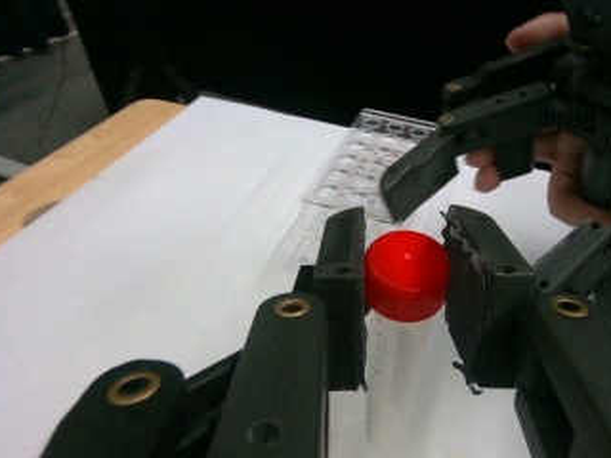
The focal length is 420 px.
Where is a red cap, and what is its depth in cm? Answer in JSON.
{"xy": [407, 270], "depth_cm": 8.9}
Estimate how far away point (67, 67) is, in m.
1.97
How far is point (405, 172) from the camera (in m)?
0.18
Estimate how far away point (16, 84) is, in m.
1.81
